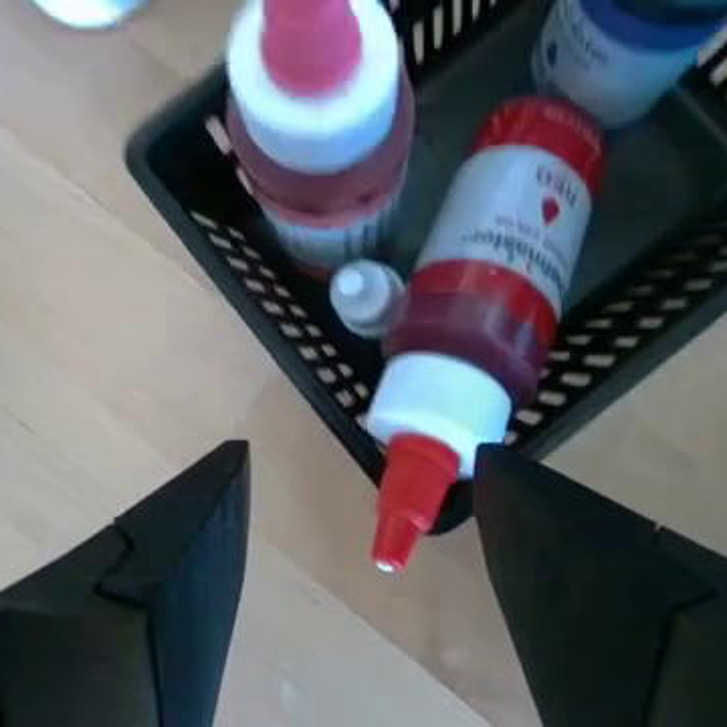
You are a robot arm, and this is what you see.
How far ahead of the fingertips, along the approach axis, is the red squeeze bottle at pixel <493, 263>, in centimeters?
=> 4.3 cm.
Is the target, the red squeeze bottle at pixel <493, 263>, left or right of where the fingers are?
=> Right, as far as I can tell.
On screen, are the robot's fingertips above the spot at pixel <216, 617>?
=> Yes.
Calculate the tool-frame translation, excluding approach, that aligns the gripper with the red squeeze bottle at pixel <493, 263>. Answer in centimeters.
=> It's 2.9 cm to the right and 2.5 cm up.
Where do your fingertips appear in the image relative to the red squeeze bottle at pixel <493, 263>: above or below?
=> The fingertips appear below the red squeeze bottle at pixel <493, 263> in the image.
